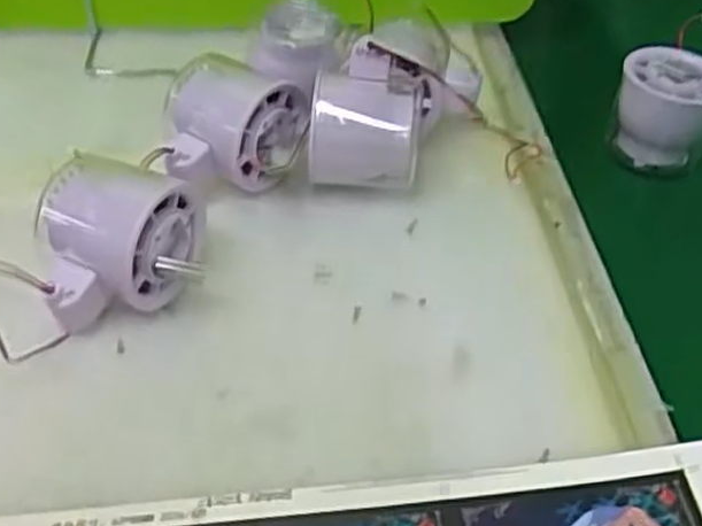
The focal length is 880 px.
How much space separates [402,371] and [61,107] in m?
0.290

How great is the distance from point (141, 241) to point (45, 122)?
192 millimetres

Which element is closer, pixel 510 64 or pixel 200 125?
pixel 200 125

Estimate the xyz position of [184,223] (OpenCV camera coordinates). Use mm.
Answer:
(-76, -18, 402)

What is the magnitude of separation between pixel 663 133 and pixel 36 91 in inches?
15.00

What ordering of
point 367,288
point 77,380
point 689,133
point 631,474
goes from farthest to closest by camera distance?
1. point 689,133
2. point 367,288
3. point 77,380
4. point 631,474

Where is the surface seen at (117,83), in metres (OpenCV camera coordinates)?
(-0.146, -0.112, 0.551)

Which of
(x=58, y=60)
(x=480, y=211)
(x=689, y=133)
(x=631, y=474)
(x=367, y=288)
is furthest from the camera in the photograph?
(x=58, y=60)

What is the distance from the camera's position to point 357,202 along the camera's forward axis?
18.44 inches

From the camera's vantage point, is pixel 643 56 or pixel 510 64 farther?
pixel 510 64

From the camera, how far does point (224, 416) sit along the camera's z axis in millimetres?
359

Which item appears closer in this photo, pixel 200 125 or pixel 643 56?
pixel 200 125

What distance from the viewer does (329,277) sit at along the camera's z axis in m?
0.431

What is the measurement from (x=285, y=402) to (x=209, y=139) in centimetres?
15.3

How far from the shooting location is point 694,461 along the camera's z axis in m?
0.341

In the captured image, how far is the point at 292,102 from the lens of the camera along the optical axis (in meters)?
0.458

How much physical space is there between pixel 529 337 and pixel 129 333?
7.00 inches

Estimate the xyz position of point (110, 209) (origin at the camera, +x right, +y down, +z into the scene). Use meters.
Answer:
(-0.104, -0.023, 0.384)

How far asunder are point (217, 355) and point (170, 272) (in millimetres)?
44

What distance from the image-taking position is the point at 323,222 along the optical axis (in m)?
0.459

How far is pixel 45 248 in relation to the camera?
1.307 feet

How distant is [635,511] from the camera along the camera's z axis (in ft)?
1.081

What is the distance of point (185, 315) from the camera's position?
40.7 cm
